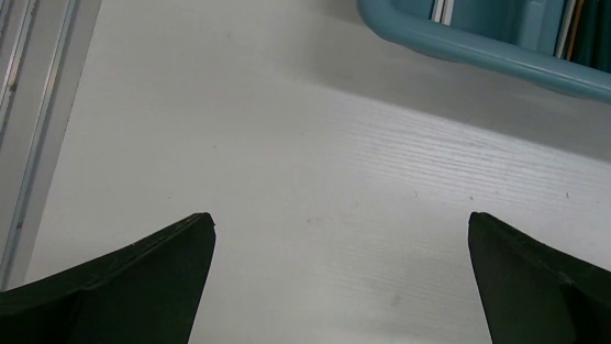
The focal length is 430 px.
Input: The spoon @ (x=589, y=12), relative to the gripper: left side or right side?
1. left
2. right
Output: 2
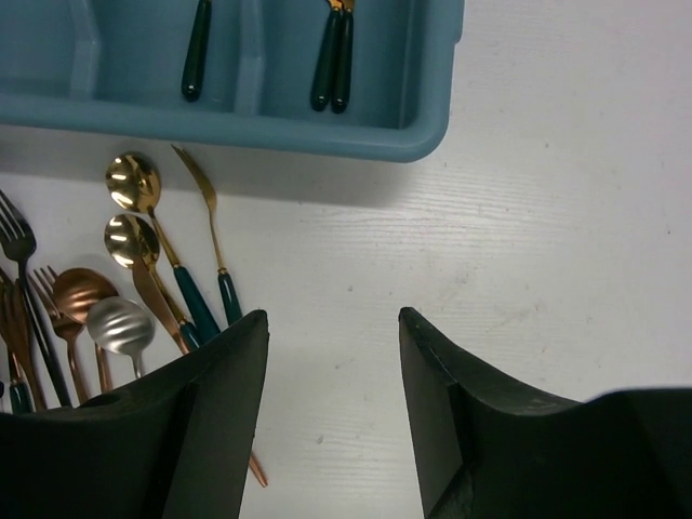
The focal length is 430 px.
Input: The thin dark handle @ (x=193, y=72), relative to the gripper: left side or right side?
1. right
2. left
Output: 2
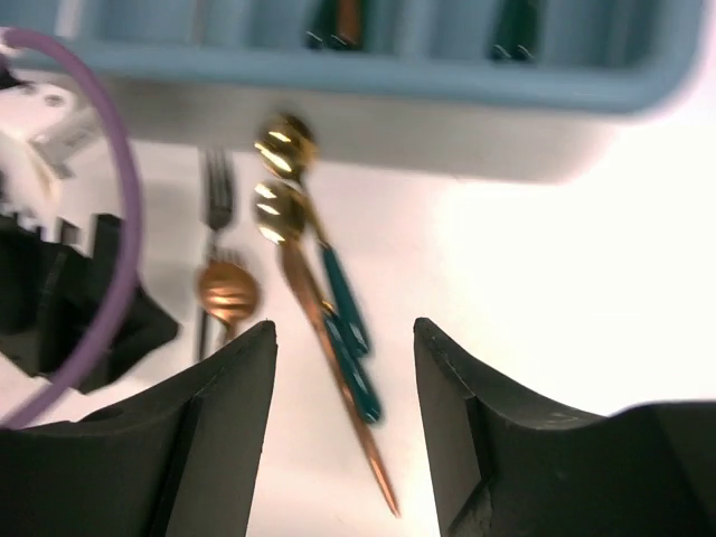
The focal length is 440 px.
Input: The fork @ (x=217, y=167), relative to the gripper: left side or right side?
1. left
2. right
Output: 1
